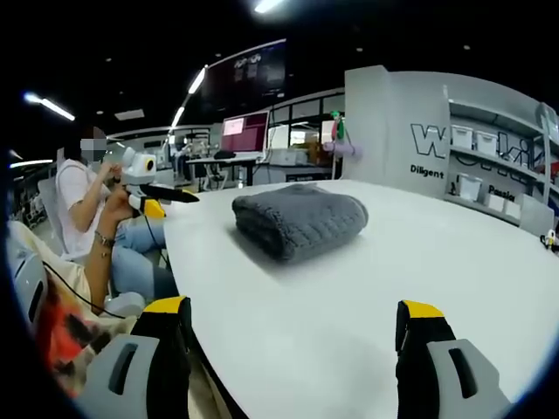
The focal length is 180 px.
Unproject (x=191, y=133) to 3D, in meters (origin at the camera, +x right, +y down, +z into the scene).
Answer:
(-3.418, -2.936, 5.232)

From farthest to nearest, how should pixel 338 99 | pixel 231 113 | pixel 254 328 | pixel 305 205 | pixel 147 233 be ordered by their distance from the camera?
pixel 338 99 > pixel 231 113 > pixel 147 233 > pixel 305 205 > pixel 254 328

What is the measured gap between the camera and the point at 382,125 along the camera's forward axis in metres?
2.273

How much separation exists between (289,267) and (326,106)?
4.291 metres

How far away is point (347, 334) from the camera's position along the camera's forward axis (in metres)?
0.128

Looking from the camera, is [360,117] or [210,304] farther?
[360,117]

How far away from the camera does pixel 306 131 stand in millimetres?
4171

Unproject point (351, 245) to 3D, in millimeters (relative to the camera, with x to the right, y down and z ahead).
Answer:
(99, 45, 290)

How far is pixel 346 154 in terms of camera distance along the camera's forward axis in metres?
2.464

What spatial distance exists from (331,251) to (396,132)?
108.67 inches

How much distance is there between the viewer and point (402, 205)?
594mm

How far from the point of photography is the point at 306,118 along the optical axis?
13.304 ft

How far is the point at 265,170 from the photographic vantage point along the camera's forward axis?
251.5 cm

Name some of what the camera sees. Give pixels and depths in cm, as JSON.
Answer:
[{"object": "table", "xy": [419, 253], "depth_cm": 25.7}]

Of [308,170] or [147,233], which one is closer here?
[147,233]

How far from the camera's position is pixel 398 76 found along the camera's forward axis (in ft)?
6.048

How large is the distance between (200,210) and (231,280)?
31.0cm

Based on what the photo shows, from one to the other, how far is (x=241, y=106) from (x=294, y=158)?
1.793 meters
